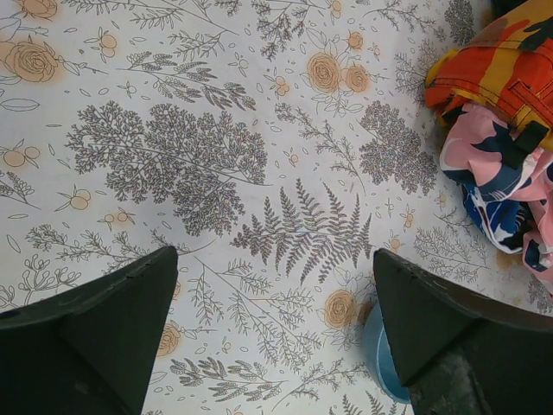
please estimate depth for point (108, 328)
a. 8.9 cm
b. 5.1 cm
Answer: a
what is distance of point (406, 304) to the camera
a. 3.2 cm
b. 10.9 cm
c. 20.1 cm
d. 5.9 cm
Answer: b
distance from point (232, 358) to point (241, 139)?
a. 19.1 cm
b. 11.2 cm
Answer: a
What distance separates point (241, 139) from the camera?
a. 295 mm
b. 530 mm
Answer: a
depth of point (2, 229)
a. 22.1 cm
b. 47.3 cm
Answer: a
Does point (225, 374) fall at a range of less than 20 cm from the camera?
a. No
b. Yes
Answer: a
